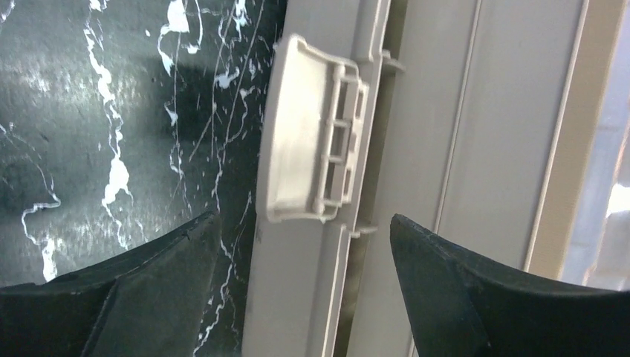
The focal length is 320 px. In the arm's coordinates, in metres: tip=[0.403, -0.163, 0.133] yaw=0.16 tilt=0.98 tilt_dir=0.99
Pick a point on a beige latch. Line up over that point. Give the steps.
Beige latch: pixel (308, 134)
Where the gripper would land: (283, 213)
Gap right in the picture: about 0.015 m
Gap up in the picture: about 0.038 m
Picture right, in the arm's axes = (cos(yaw), sin(yaw)) = (cos(0.16), sin(0.16)) = (0.987, 0.159)
Picture up, in the arm's axes = (-sin(yaw), cos(yaw)) = (-0.159, 0.987)
Move = gap right * picture right + gap up * picture up = 0.015 * (0.987, 0.159) + 0.038 * (-0.159, 0.987) = (0.009, 0.040) m
Target = tip + move = (0.403, -0.163) + (0.009, 0.040) = (0.412, -0.123) m
Length of the move = sqrt(0.009^2 + 0.040^2) = 0.041 m
Lined up before the move (within 0.02 m)? 0.041 >= 0.02, so no
